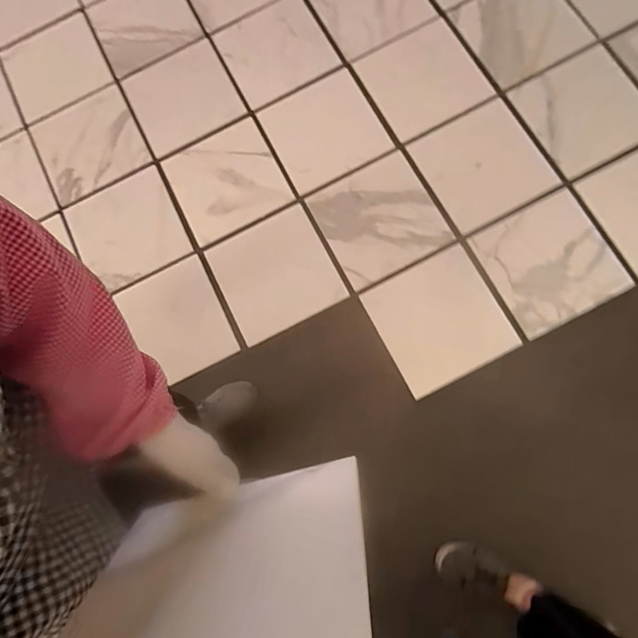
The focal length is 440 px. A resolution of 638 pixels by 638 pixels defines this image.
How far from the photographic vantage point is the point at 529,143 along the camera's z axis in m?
1.214

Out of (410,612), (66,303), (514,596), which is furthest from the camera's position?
(410,612)

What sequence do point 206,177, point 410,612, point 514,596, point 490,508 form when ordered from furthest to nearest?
point 206,177, point 490,508, point 410,612, point 514,596

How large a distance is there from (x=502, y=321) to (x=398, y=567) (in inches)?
25.90

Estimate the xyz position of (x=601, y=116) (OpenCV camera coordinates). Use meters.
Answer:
(0.781, -0.560, 1.225)

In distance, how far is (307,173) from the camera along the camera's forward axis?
140.6cm

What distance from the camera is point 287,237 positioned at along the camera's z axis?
1.195 m

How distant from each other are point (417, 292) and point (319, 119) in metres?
0.629

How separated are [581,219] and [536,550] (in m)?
0.860

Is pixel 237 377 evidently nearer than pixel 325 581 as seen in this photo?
No

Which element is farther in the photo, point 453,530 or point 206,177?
point 206,177

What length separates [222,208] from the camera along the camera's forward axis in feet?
4.171

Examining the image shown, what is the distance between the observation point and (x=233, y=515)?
52.7cm

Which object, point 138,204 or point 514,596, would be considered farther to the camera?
point 138,204

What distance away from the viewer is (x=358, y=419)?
1.132 meters

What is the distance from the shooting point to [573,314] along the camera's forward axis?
112.7 cm

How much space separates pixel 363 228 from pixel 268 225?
10.26 inches

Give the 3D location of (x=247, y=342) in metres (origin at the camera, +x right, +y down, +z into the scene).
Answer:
(-0.197, 0.065, 1.219)

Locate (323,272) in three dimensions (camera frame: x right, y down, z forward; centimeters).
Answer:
(1.3, -12.5, 118.0)

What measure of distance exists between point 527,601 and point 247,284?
3.214ft

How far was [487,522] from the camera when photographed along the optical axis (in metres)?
1.138

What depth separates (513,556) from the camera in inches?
43.14

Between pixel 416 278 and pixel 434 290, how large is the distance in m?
0.058
